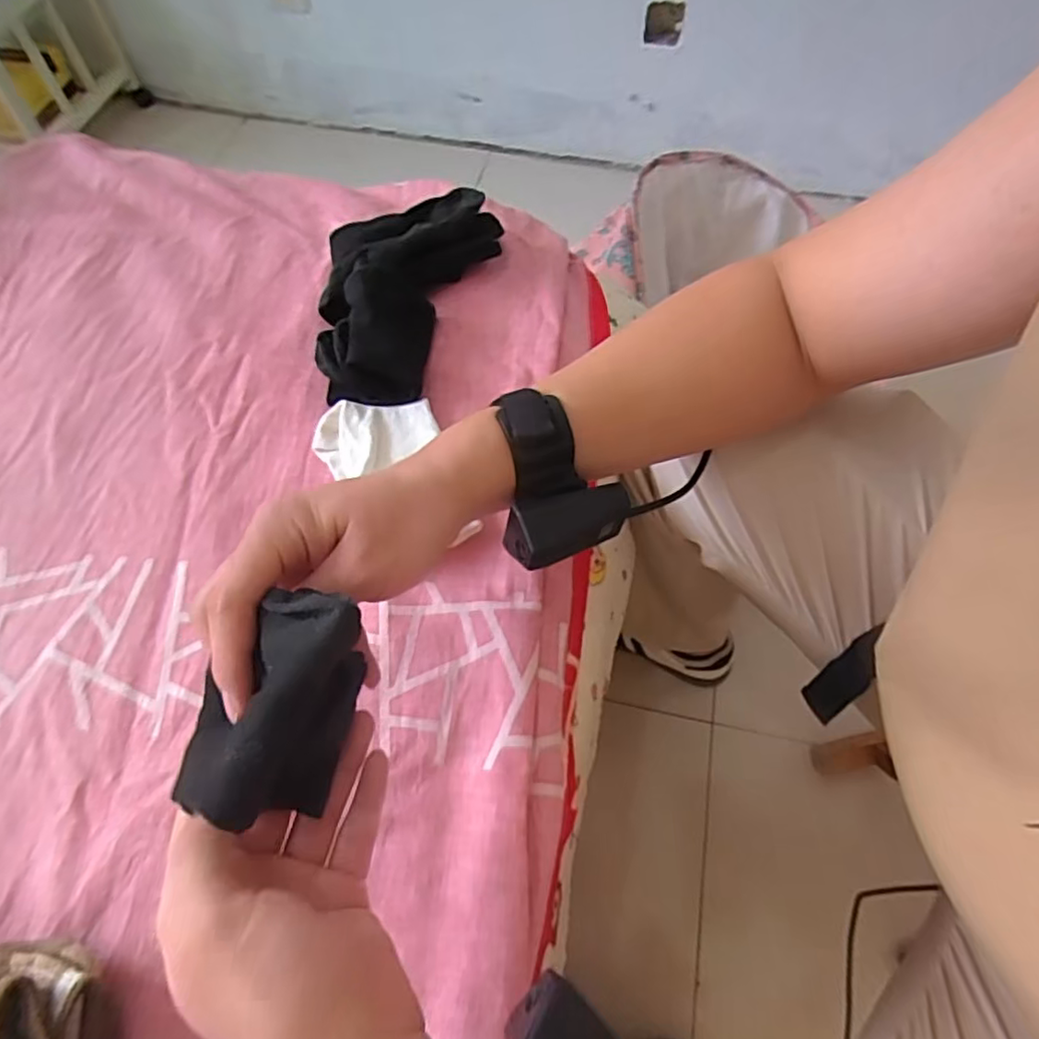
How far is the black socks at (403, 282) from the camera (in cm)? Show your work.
Opposite edges: (411, 207), (411, 403)
Actual size ≈ 15.5 cm
Size in pixels = 403 - 207 = 196 px
Focal length ≈ 630 px
Distance = focal length · actual size / size in pixels = 630 · 15.5 / 196 = 49.8 cm
